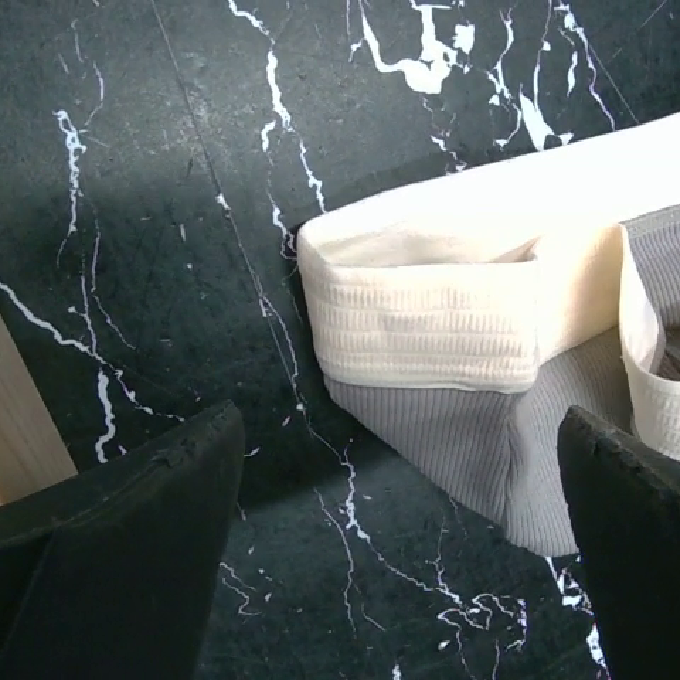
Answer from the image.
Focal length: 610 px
- Is the gripper going to be short of the plain beige-grey ribbed cloth underwear even after moving 10 centimeters in the direction it points?
- No.
- Looking at the gripper, is the plain beige-grey ribbed cloth underwear off to its left or its right?
- Right.
